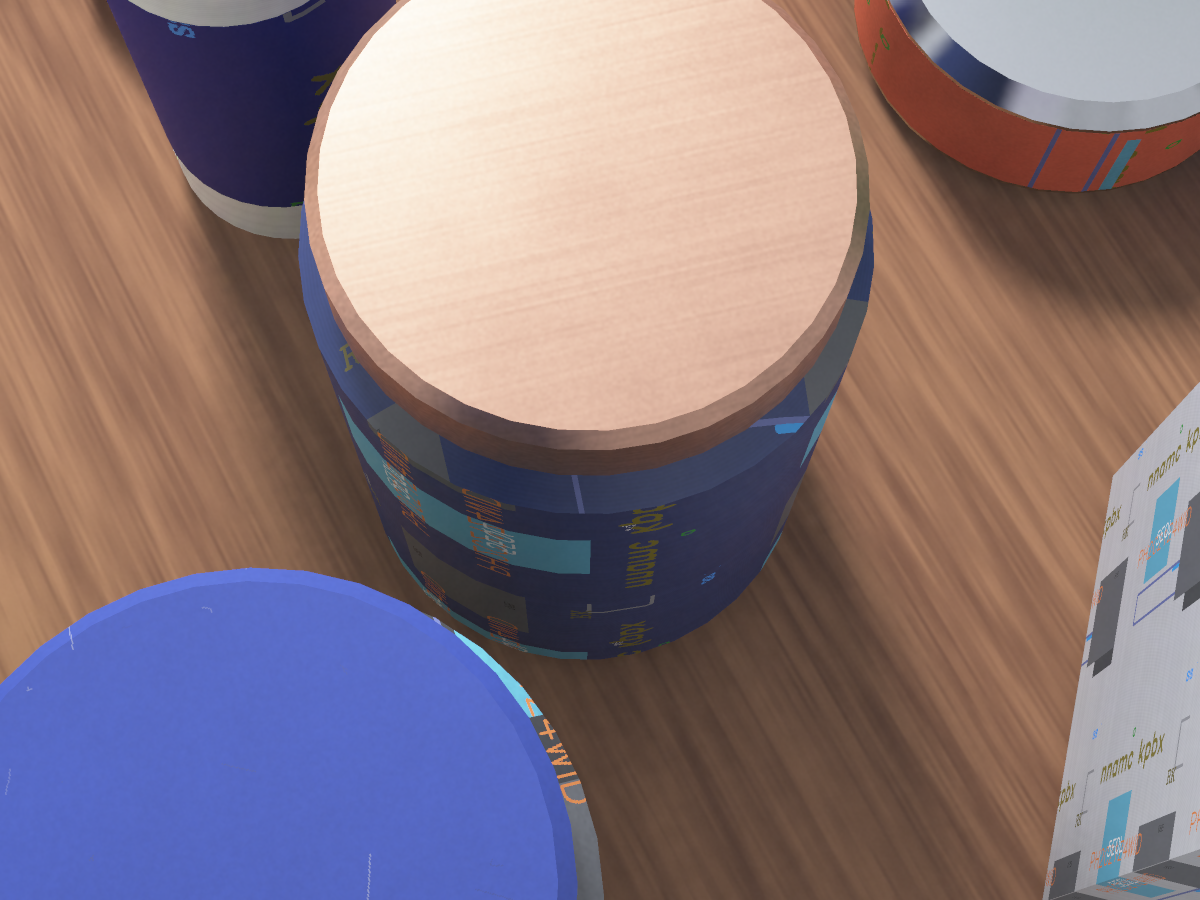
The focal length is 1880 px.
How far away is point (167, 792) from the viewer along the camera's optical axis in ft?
0.646

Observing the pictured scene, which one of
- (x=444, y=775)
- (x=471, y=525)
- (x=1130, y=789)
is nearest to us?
(x=444, y=775)

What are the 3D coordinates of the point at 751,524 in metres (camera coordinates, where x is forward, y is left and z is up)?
(0.297, -0.024, -0.012)

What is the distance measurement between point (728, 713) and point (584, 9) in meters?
0.148

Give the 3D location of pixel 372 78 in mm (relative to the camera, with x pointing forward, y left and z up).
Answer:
(254, 31, 50)

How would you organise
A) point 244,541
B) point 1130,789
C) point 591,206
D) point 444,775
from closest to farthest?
1. point 444,775
2. point 591,206
3. point 1130,789
4. point 244,541

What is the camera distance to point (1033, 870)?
34.5cm

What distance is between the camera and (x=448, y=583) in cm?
32.4

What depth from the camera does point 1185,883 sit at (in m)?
0.285

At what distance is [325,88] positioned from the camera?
33.1 centimetres

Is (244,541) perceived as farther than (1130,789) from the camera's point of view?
Yes

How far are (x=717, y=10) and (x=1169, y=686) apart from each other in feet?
0.410

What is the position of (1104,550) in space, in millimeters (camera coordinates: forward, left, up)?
(359, -97, -19)

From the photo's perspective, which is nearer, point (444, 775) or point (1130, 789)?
point (444, 775)

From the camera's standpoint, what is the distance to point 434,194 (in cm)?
24.9

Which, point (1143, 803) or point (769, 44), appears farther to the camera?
point (1143, 803)

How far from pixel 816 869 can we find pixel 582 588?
0.275 ft

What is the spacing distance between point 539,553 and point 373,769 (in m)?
0.084

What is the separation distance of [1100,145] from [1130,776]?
5.02 inches

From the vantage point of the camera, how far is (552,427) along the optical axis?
0.239 m

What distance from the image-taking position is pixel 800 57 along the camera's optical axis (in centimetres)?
25.6

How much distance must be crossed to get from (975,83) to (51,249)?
0.612 ft

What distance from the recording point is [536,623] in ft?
1.066
